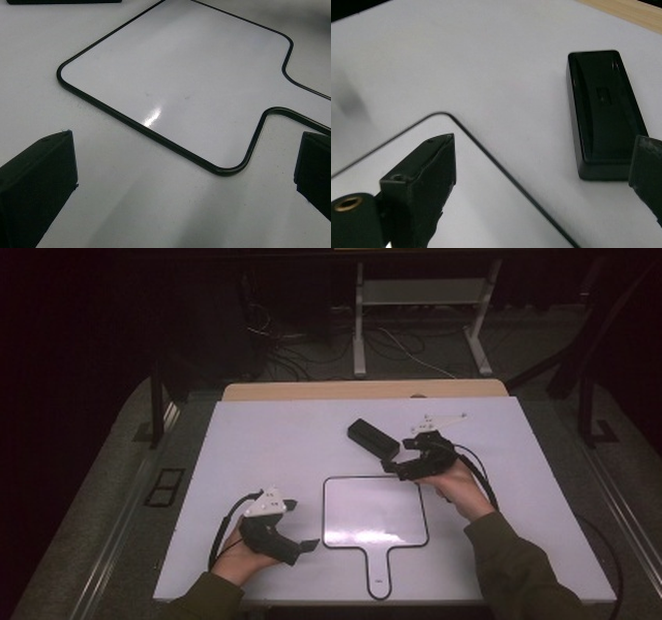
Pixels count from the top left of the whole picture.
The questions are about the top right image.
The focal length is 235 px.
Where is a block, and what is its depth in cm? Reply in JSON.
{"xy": [604, 108], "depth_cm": 18.2}
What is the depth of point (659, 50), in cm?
25.9
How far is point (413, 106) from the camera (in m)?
0.247
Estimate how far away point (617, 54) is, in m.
0.218
